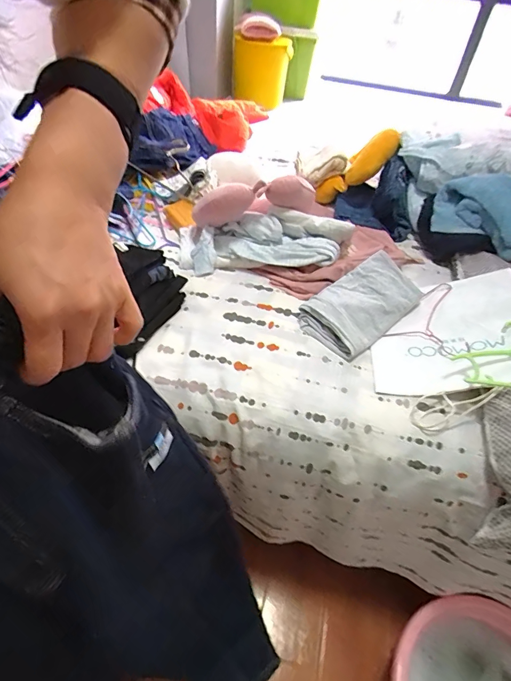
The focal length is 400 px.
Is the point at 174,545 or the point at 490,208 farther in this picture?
the point at 490,208

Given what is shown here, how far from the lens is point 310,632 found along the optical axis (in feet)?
3.14

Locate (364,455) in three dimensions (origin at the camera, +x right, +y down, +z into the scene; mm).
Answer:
(185, 196, 677)

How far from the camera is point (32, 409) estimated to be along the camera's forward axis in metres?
0.26

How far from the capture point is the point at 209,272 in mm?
947

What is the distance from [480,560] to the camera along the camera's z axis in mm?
746

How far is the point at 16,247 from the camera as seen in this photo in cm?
21.2

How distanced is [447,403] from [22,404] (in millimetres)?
669

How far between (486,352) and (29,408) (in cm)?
75.5

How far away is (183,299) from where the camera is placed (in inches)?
33.57

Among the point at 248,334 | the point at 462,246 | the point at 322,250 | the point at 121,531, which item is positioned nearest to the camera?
the point at 121,531

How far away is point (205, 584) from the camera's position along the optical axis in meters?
0.54

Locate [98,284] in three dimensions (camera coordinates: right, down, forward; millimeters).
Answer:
(-94, -34, 239)

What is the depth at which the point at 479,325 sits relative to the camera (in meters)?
0.86

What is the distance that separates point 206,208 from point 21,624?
2.567 feet

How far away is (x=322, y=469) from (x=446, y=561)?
1.209 ft

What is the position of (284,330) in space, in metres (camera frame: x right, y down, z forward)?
(0.058, -0.020, 0.809)

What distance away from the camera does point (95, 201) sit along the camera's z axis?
244mm

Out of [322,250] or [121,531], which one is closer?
[121,531]

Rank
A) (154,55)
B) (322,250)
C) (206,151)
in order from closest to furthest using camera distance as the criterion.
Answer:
(154,55)
(322,250)
(206,151)

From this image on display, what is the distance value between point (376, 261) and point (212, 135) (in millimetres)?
881

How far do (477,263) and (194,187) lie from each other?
0.78m

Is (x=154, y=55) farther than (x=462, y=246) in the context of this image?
No
